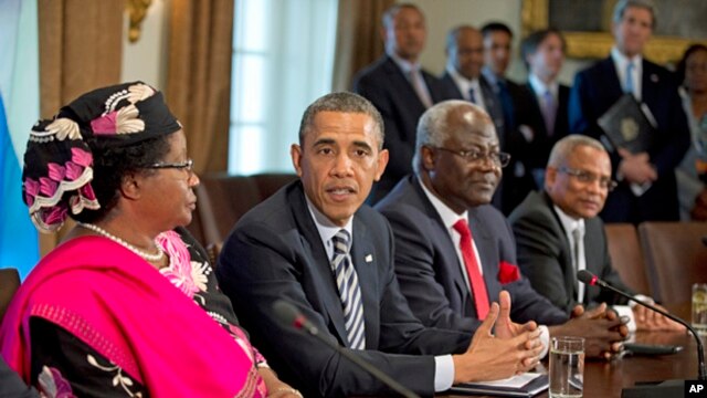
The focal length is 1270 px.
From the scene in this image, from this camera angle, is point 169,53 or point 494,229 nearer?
point 494,229

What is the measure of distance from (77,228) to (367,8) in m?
4.85

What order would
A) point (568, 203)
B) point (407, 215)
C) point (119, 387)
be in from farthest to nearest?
1. point (568, 203)
2. point (407, 215)
3. point (119, 387)

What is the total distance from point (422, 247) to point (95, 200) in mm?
1368

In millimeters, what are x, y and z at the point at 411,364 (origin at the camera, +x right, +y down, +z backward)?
(134, 382, -2934)

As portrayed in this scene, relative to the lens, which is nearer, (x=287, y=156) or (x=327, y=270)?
(x=327, y=270)

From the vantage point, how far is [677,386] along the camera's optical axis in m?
2.81

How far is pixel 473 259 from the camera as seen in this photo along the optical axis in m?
3.89

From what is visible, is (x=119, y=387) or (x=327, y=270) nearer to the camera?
(x=119, y=387)

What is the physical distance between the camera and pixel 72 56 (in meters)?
4.90

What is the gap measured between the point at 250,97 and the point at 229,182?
58.9 inches

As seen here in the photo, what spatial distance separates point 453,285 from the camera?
3764 millimetres

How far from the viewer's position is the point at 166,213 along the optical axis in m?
2.62

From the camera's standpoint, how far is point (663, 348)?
3.56m

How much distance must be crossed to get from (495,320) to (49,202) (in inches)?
47.6

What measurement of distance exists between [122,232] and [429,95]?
3.93m

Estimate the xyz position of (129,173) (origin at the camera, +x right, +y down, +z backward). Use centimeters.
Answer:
(-45, -5, -256)

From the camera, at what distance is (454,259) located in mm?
3820

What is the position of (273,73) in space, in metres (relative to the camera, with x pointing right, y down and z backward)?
(-0.43, -0.67, -6.75)

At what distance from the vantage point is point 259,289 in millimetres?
3043

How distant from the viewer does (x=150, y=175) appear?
102 inches

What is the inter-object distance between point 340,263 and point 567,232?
1636 millimetres

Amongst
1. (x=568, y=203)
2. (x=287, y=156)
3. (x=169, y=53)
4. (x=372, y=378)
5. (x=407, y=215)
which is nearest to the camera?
(x=372, y=378)
